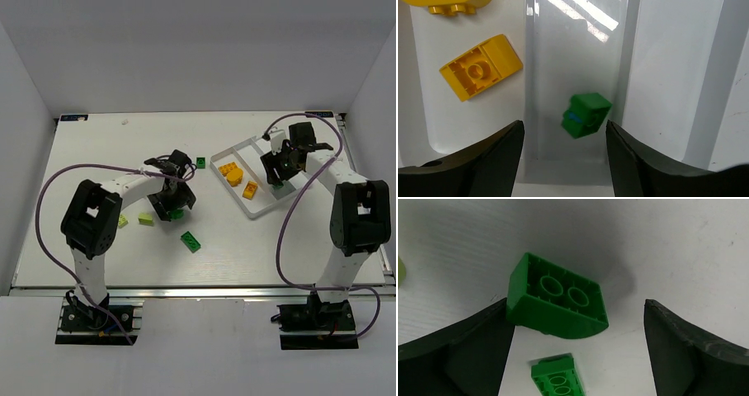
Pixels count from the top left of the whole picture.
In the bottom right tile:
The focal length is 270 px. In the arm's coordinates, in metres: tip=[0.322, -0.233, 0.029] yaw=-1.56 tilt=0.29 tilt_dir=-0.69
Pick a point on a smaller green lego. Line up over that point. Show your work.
Smaller green lego: pixel (559, 383)
Where the gripper would land: (578, 304)
Gap right in the image ~ -0.016 m
Gap up in the image ~ -0.087 m
Image right, in the arm's axes = (cos(yaw), sin(yaw)) = (cos(-1.56), sin(-1.56)) = (0.011, -1.000)
Image up, in the arm's axes = (-sin(yaw), cos(yaw)) = (1.000, 0.011)
Move = gap right * image right + gap up * image up = -0.016 * (0.011, -1.000) + (-0.087) * (1.000, 0.011) = (-0.087, 0.015) m
New position = tip + move = (0.322, -0.233) + (-0.087, 0.015) = (0.235, -0.218) m
Length of the move = sqrt((-0.087)**2 + 0.015**2) = 0.088 m
Lined up already (within 0.02 m)? 0.088 >= 0.02, so no
